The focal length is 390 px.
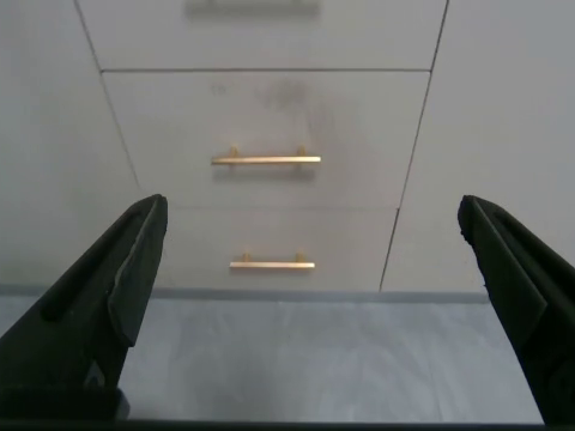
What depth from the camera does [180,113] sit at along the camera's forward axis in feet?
1.794

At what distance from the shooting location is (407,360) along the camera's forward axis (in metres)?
0.784

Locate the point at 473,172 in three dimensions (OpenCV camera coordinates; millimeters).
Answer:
(306, -70, 640)

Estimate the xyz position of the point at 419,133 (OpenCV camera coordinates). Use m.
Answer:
(0.197, -0.123, 0.581)

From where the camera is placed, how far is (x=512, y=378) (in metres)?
0.757

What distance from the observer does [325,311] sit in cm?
85.9

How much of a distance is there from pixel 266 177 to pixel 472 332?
0.552 meters

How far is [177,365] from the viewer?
796 mm

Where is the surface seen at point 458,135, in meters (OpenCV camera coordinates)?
(0.257, -0.121, 0.587)

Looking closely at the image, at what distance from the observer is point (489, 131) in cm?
58.1

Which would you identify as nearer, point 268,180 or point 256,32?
point 256,32

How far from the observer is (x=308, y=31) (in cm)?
47.1

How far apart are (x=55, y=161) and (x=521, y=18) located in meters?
0.680

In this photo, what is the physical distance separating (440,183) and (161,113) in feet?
1.500

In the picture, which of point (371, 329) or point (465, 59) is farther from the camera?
point (371, 329)

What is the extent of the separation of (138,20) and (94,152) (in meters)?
0.228

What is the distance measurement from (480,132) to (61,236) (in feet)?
2.527

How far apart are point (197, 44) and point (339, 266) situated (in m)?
0.516

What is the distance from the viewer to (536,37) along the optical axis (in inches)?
18.95

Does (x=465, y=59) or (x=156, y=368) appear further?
(x=156, y=368)

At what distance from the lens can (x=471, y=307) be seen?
85.4 cm
